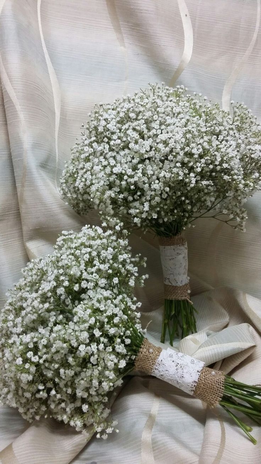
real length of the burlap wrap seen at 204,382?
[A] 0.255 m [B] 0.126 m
[B]
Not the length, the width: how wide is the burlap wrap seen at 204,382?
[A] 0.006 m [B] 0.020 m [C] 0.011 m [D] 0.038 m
[D]
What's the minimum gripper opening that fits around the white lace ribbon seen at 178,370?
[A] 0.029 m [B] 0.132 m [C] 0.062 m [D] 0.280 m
[C]
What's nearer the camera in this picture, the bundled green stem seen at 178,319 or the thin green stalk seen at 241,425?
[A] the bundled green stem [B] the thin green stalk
[B]
